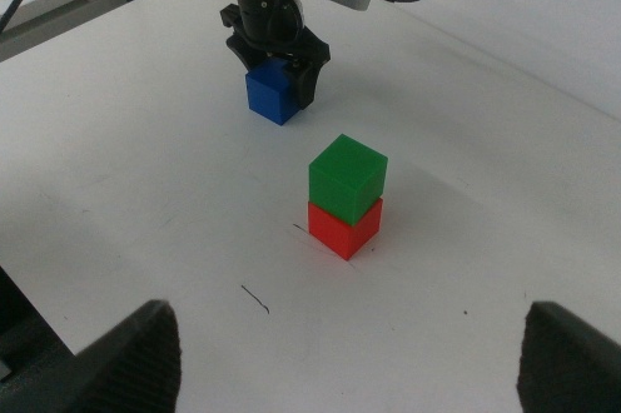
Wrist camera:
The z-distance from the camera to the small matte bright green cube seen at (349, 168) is 48.3 centimeters.
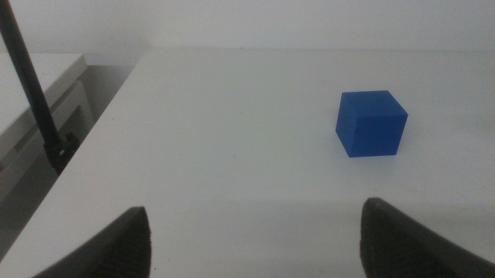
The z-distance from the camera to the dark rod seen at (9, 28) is 38.5 centimeters.
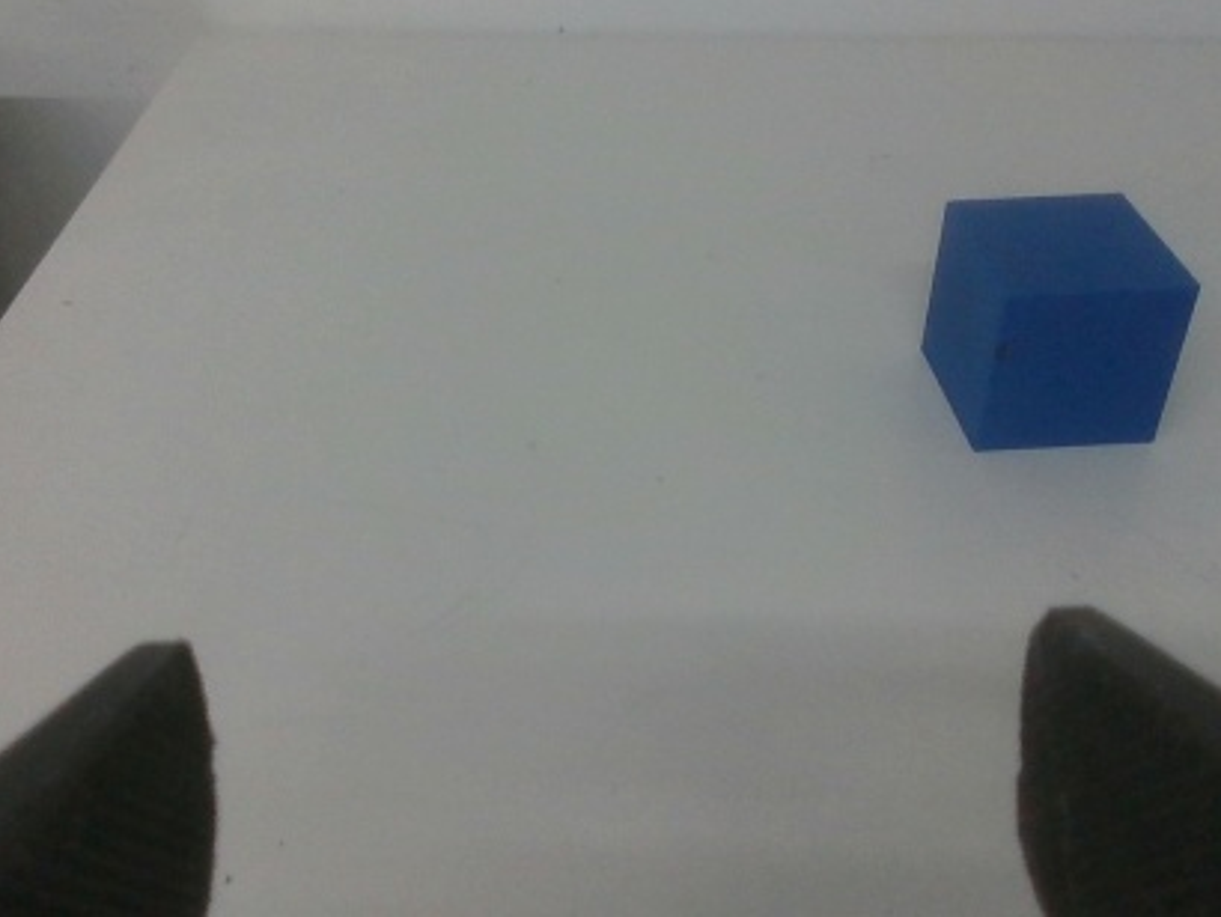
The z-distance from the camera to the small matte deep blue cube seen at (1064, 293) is 33.6 centimeters.
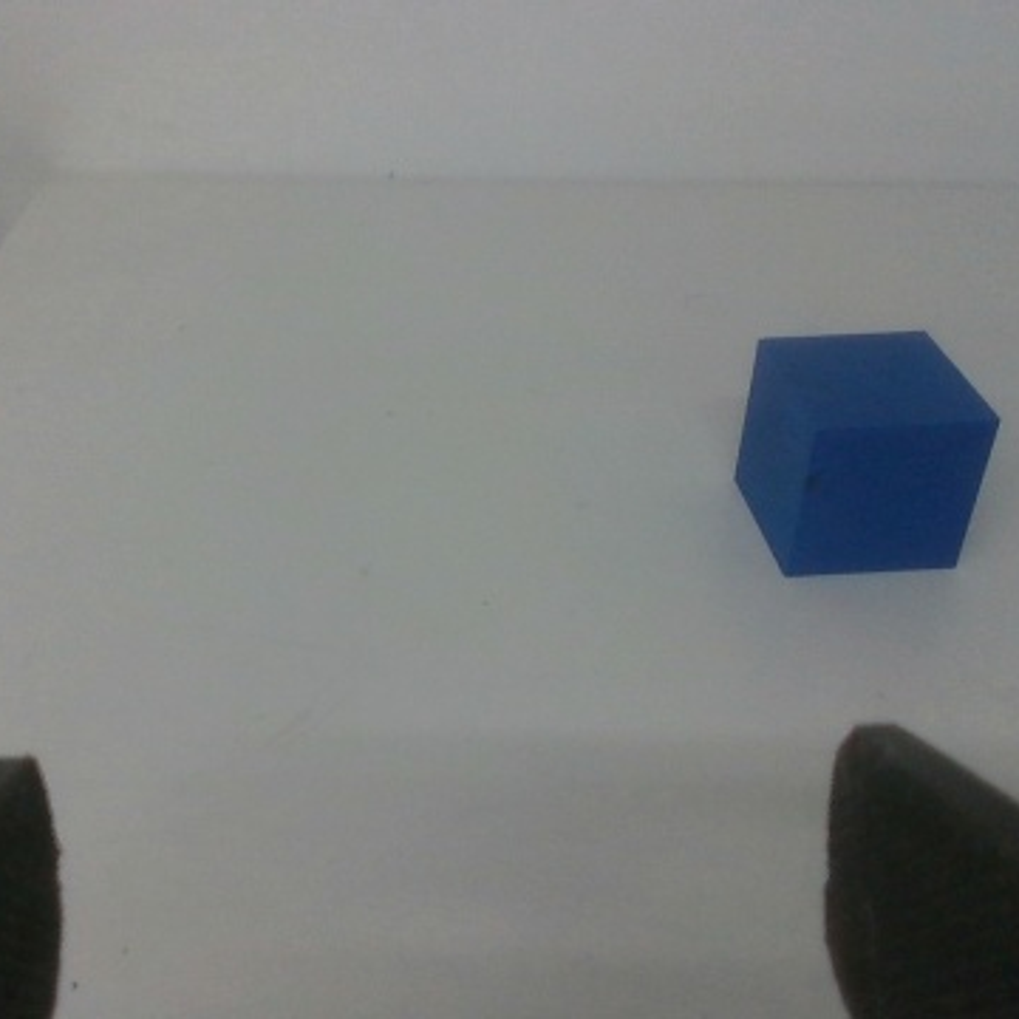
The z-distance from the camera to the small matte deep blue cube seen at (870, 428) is 33.6 centimeters.
